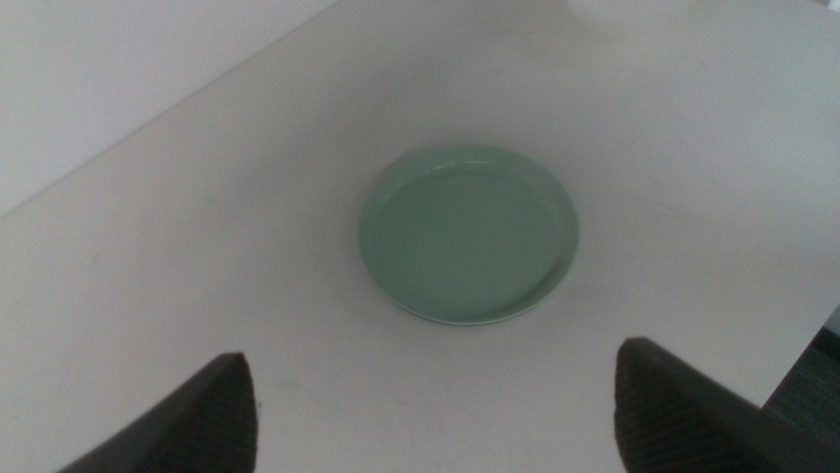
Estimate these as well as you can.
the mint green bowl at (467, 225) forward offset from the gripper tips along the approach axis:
404 mm
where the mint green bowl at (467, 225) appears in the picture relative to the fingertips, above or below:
Above
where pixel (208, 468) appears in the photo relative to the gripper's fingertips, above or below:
Below
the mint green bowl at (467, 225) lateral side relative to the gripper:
Right
